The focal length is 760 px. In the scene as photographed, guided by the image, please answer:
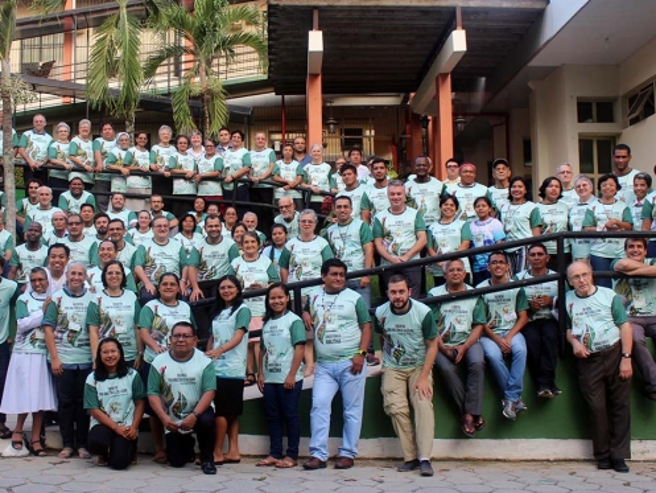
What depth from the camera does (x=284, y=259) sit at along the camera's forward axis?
292 inches

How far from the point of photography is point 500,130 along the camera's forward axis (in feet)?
64.0

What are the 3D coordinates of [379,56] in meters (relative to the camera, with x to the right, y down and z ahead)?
(1.06, -3.92, 15.69)

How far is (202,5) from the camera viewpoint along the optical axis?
15.8m

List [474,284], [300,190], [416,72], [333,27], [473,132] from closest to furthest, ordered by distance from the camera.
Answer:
[474,284], [300,190], [333,27], [416,72], [473,132]

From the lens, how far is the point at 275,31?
1399 cm

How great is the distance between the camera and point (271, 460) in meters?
6.12

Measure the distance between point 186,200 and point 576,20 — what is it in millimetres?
6830

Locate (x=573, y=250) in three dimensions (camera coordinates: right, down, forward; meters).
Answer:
(2.42, 0.04, 7.56)

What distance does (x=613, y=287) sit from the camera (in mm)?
6747

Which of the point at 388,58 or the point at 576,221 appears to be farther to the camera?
the point at 388,58

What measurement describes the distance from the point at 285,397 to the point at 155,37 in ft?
50.1

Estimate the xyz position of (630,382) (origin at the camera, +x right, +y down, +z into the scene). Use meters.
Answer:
(2.47, 1.11, 6.26)

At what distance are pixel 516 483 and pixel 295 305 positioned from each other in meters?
2.40

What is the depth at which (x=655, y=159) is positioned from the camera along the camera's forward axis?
13178mm

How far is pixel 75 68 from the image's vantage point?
70.1 feet

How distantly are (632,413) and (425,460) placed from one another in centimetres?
190

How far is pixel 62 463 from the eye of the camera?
6.13m

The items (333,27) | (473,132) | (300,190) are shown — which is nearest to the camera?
(300,190)

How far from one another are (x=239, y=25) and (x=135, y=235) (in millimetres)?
10846

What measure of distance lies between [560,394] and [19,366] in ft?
15.2

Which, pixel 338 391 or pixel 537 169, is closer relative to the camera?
pixel 338 391
